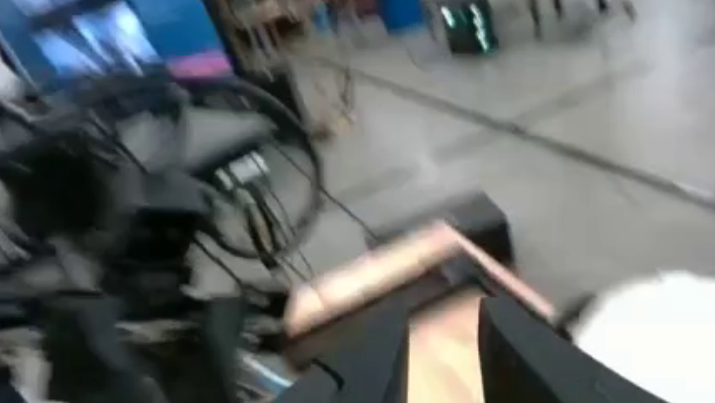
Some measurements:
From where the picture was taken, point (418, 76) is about 16.0 ft away.
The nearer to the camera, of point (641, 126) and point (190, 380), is point (190, 380).
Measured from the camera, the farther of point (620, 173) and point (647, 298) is point (620, 173).
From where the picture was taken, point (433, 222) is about 7.1 ft away.
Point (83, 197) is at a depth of 1.1 ft.
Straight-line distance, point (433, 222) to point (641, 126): 4.9 ft.
